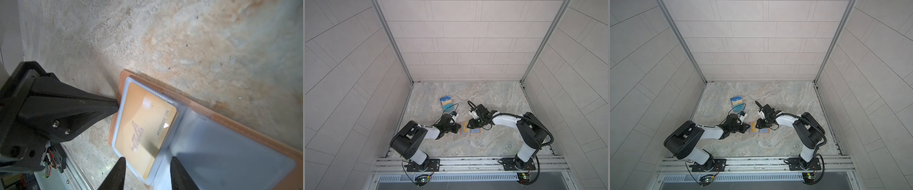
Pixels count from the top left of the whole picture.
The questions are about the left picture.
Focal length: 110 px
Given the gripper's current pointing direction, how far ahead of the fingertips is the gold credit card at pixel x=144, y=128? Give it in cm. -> 2.2
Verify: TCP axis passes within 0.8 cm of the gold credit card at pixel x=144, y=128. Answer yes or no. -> no
